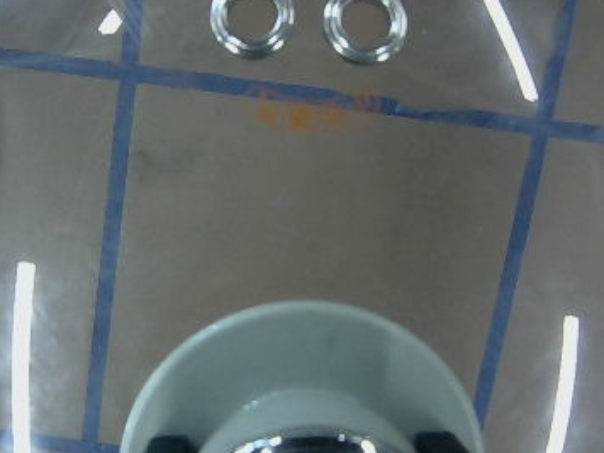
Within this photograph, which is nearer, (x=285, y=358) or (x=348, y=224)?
(x=285, y=358)

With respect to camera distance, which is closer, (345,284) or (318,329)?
(318,329)

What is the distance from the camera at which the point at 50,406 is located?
46.4 cm

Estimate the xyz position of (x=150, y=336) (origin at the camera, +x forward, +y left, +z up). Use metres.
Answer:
(0.482, 0.094, -0.068)

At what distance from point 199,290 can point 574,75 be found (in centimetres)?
24.0

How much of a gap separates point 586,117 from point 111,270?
275 millimetres

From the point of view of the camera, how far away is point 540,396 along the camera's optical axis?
45.4 centimetres

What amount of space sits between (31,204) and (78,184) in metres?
0.029

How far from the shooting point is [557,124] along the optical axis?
42.9 cm

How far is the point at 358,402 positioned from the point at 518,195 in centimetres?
32.7

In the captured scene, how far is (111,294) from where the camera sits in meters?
0.469

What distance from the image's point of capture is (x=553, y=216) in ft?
1.457

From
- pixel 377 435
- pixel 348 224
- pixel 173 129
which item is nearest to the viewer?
pixel 377 435

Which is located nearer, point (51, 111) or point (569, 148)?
point (51, 111)

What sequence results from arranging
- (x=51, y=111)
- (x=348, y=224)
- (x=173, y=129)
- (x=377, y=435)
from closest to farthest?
(x=377, y=435) < (x=51, y=111) < (x=173, y=129) < (x=348, y=224)

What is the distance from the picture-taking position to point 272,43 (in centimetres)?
22.7

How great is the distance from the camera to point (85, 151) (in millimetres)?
396

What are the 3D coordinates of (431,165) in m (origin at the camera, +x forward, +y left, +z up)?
(0.448, -0.073, 0.035)

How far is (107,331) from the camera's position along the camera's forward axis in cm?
47.2

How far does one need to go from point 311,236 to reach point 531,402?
0.155 meters

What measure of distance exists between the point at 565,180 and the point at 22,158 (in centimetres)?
28.5

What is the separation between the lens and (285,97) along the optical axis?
434 millimetres

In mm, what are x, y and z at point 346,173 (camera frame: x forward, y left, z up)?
(448, -25, 30)
